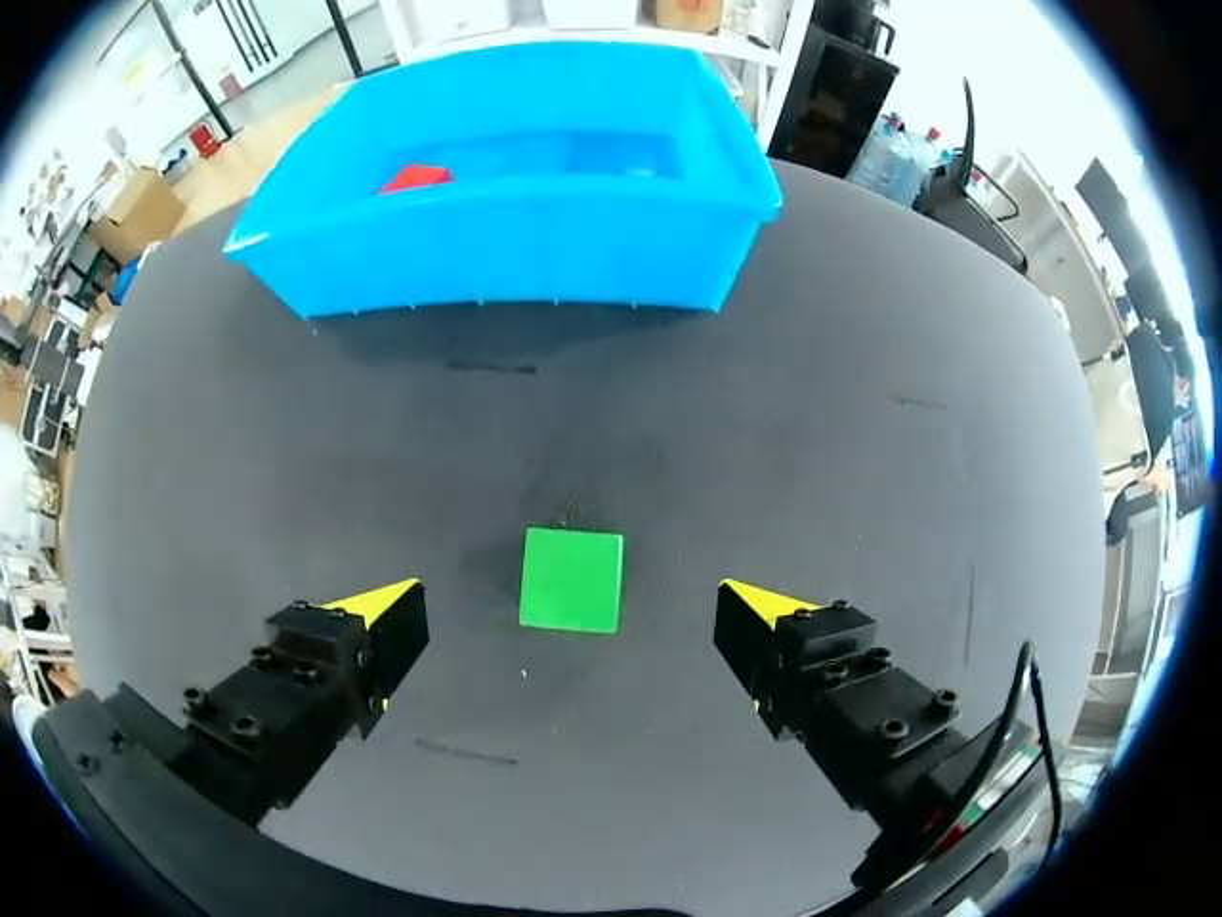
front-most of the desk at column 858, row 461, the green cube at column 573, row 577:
green cube
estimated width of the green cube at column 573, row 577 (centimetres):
3
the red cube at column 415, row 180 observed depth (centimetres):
16
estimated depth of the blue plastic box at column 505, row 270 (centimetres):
15
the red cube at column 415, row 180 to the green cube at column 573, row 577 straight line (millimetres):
193
